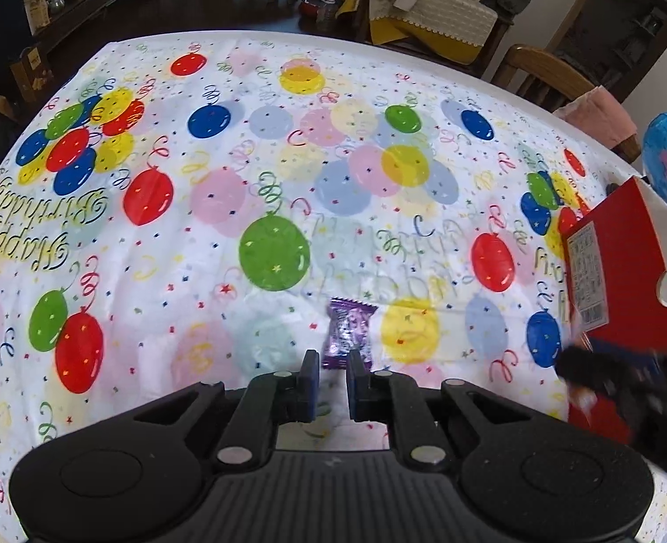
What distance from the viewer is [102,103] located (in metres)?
0.233

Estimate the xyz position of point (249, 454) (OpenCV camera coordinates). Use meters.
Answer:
(-0.017, 0.038, 0.059)

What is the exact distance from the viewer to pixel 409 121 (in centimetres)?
28.6

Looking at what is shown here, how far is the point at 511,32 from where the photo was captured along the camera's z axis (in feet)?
4.269

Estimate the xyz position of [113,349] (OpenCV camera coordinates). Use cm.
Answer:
(-12.6, 4.4, 15.5)

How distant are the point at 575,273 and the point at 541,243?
0.043 meters

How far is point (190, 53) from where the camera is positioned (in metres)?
0.281

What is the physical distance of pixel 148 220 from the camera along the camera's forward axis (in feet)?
0.633

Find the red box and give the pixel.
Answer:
(627, 268)

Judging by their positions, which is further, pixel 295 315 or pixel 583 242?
pixel 583 242

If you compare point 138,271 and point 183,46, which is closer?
point 138,271

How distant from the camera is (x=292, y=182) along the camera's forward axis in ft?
0.745

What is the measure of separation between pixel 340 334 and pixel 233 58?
30.1 centimetres

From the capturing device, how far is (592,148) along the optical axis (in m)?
0.386

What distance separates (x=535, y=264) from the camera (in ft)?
0.793

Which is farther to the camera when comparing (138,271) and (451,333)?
(451,333)

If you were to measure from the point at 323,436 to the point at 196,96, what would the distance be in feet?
0.944

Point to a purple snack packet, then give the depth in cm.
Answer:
(349, 334), 18.8 cm

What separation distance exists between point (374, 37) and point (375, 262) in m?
1.752

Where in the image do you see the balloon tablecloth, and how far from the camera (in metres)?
(256, 131), 0.243 metres
